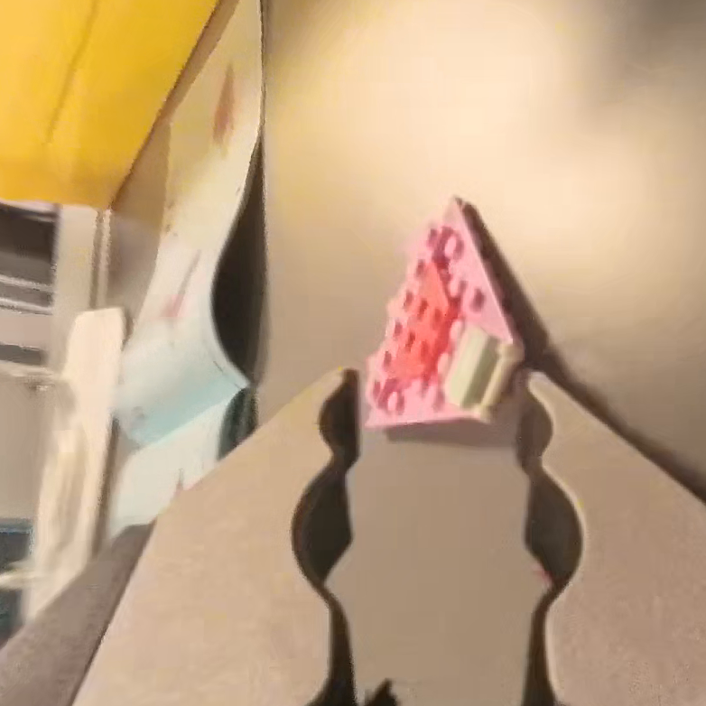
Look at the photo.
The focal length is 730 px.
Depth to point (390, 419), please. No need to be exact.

19 cm

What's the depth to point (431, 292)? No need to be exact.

18 cm

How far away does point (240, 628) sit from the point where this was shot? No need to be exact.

8 cm

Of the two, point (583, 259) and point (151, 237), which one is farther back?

point (151, 237)

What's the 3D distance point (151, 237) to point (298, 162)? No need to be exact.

19 cm

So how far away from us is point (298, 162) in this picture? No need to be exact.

28 cm

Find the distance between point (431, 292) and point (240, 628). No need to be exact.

11 cm

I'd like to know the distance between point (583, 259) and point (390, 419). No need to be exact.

7 cm

